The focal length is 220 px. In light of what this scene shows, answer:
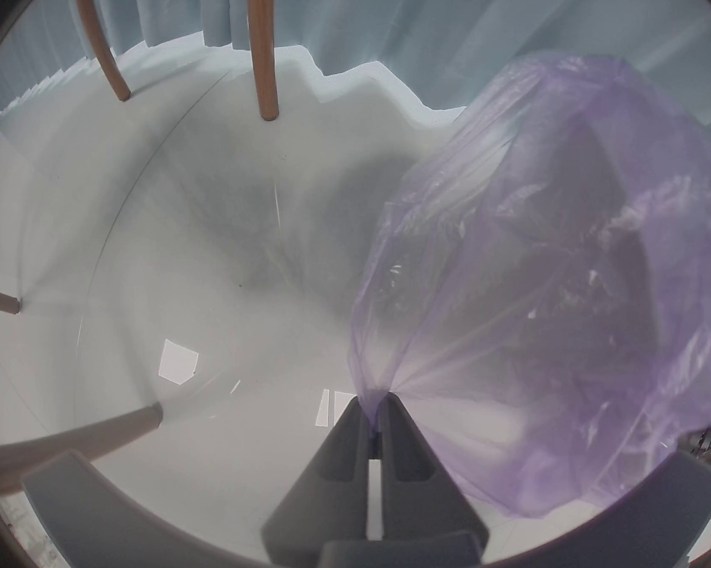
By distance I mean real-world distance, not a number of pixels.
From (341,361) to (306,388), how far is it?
1.91 inches

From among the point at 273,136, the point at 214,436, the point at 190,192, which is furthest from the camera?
the point at 273,136

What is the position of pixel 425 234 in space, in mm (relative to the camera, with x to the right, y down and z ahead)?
(86, -62, 261)

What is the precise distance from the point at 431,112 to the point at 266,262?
16.41 inches

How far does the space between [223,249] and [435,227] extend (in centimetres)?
25.7

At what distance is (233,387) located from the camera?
20.9 centimetres

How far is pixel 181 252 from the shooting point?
220mm

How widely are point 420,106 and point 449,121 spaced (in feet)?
0.226

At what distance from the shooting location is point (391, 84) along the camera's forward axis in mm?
345

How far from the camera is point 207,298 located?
0.219 m

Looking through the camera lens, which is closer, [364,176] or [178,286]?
[178,286]

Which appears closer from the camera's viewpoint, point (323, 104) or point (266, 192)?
point (266, 192)

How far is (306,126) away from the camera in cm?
28.4

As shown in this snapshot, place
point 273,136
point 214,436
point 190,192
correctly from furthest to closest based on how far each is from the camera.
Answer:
1. point 273,136
2. point 190,192
3. point 214,436

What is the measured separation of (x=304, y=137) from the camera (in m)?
0.280

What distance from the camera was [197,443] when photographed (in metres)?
0.184

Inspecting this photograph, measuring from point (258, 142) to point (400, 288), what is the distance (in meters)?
0.278

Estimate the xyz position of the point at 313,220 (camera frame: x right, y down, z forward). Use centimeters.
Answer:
(-5.2, -7.8, 26.2)

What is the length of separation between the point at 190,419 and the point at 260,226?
23.7cm

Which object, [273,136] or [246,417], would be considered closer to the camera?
[246,417]

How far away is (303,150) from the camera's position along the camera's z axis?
0.276m

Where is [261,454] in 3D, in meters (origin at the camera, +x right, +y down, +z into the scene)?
(-0.108, 0.190, 0.198)

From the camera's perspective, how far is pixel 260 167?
0.258m
